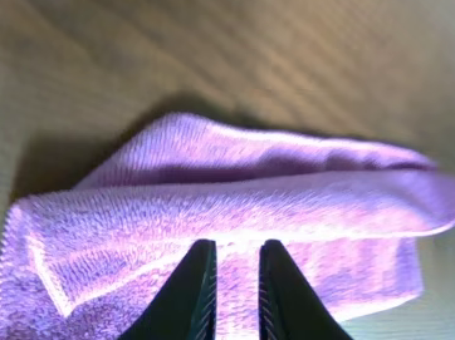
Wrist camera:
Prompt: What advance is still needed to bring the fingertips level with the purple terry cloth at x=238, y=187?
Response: 0.096 metres

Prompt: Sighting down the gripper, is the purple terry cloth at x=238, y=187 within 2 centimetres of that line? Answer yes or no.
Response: no

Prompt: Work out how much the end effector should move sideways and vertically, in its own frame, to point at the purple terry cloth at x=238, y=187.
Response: 0.002 metres right, then 0.050 metres down

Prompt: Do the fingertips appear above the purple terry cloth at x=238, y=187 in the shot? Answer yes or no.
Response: no

